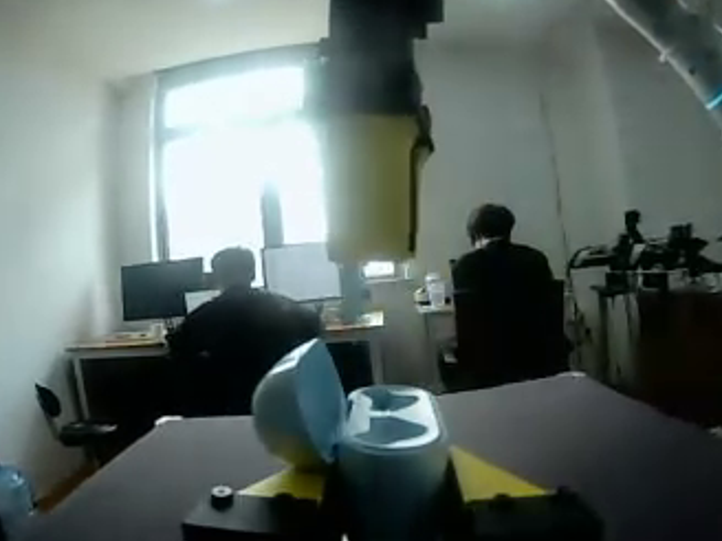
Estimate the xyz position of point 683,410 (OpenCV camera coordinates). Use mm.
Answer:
(1304, 570, 1490)

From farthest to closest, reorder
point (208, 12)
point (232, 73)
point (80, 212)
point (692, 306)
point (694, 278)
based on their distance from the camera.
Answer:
point (232, 73) → point (80, 212) → point (208, 12) → point (694, 278) → point (692, 306)

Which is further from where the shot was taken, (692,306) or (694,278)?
(694,278)

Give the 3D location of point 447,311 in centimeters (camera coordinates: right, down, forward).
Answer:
(42.6, 20.0, 224.6)

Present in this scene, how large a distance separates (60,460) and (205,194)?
1.887 metres

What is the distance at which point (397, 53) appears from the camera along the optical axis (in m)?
0.103

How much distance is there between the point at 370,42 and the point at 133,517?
436mm

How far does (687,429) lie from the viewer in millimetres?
377

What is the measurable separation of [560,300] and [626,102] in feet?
5.809

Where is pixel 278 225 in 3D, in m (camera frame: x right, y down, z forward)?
(-0.525, -0.286, 2.906)

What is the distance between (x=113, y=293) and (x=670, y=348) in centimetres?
317.2

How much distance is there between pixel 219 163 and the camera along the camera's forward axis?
292.0cm

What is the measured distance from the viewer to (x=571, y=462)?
37.9 centimetres

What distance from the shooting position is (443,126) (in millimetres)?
2862

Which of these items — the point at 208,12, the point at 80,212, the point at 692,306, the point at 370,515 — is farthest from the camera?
the point at 80,212

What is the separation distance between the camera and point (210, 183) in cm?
292.4

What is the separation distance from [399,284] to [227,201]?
125.1cm

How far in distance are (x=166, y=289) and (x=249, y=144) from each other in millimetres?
1104

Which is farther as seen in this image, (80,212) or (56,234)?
(80,212)

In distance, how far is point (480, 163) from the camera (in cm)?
285.5

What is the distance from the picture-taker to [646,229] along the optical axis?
2560mm

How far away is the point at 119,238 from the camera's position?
2909 mm

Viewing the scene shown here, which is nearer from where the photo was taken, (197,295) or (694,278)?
(694,278)
